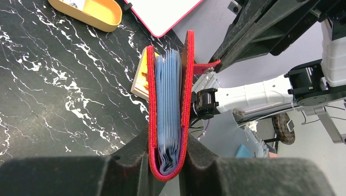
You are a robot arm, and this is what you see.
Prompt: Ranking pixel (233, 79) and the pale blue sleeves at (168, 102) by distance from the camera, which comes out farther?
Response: Probably pixel (233, 79).

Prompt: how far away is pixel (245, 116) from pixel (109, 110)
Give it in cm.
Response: That's roughly 65 cm.

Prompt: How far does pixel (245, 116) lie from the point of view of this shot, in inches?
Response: Approximately 33 in.

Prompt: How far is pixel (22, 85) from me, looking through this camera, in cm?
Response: Pixel (22, 85) sits about 37 cm away.

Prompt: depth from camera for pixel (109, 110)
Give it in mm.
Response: The camera is 469 mm from pixel (109, 110).

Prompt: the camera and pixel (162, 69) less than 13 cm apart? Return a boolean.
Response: true

